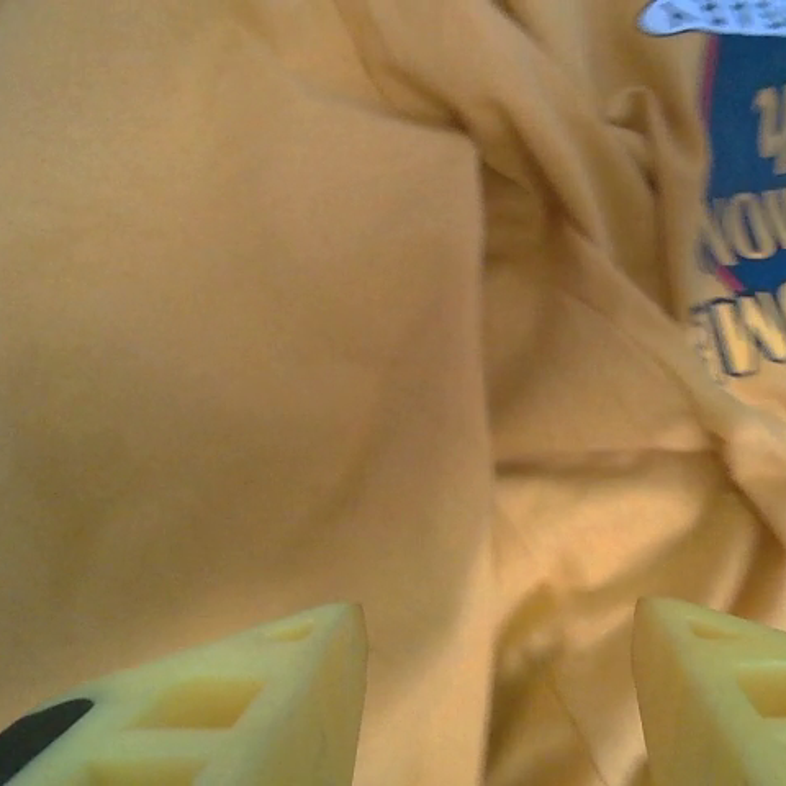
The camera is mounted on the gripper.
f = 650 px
How far is the cloth at pixel x=333, y=279 from me, looking through this camera? Tell me briefly.
About 16.3cm from the camera.
Test item: indicate whether the cloth at pixel x=333, y=279 is located left or right of the gripper. Tell me briefly.
left
In the camera on the hand, the cloth at pixel x=333, y=279 is how much up or down from the gripper center line? Tell me briefly.
Move 2.8cm up.
